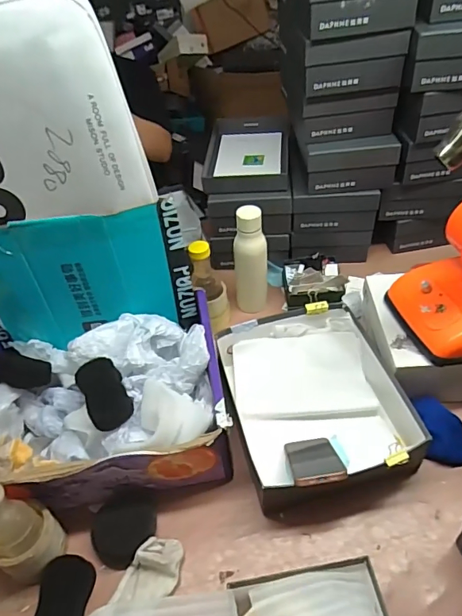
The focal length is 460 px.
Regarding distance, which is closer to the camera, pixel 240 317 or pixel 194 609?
pixel 194 609

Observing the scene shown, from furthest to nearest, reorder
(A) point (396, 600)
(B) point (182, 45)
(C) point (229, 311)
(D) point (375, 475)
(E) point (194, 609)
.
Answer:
(B) point (182, 45)
(C) point (229, 311)
(D) point (375, 475)
(A) point (396, 600)
(E) point (194, 609)

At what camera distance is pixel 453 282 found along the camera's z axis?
733mm

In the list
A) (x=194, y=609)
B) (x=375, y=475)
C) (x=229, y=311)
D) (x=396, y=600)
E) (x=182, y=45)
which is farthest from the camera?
(x=182, y=45)

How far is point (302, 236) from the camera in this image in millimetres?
1034

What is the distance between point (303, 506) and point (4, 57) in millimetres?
718

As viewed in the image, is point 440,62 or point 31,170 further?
point 440,62

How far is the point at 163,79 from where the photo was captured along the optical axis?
8.391 ft

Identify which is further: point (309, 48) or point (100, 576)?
point (309, 48)

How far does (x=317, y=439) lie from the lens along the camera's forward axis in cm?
74.4

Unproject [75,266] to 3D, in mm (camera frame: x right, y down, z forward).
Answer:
(-251, -67, 745)

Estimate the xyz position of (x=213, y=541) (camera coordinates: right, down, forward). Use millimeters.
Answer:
(-26, 340, 670)

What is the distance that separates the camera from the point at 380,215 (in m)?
1.017

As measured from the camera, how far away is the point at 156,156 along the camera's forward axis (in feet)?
3.801

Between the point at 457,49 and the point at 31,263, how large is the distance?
77.3 centimetres

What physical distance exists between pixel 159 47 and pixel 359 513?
8.681ft

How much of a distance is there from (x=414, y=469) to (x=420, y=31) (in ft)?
2.337

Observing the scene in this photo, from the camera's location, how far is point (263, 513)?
2.248ft

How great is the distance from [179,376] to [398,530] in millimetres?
389

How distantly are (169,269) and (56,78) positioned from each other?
32.3 centimetres

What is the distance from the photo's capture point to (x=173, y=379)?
0.734m

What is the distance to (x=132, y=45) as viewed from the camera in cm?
255.6

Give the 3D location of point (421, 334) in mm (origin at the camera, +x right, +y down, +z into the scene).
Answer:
(302, 42, 733)
